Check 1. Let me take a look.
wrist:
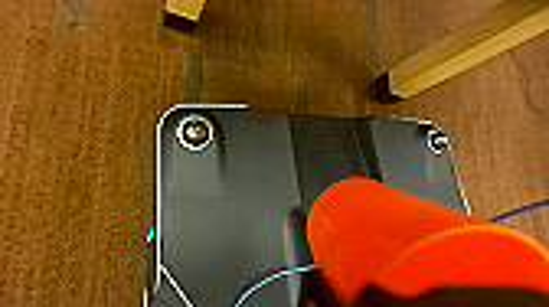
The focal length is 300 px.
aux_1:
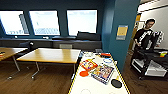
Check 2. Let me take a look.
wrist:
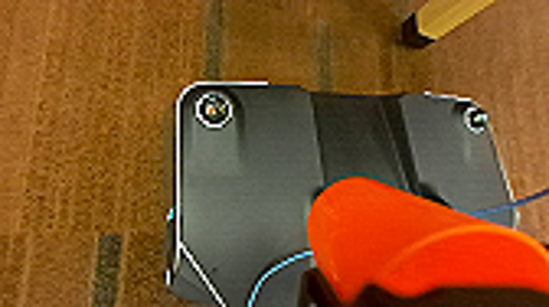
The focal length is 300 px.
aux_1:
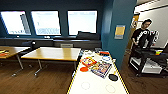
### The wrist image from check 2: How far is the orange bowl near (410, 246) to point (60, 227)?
Roughly 70.7 cm in a straight line.

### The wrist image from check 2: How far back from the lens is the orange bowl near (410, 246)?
It's 10.5 cm away.

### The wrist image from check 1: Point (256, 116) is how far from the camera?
About 52.0 cm from the camera.

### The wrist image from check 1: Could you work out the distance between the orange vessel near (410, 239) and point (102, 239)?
Estimated: 69.2 cm.

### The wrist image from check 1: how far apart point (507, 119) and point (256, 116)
I'd say 134.6 cm.

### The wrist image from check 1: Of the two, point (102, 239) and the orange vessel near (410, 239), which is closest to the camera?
The orange vessel near (410, 239) sits closer.

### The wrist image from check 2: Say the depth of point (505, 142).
It's about 106.4 cm away.

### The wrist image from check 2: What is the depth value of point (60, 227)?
Depth: 60.6 cm.

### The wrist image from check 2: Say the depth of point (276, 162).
Around 46.6 cm.

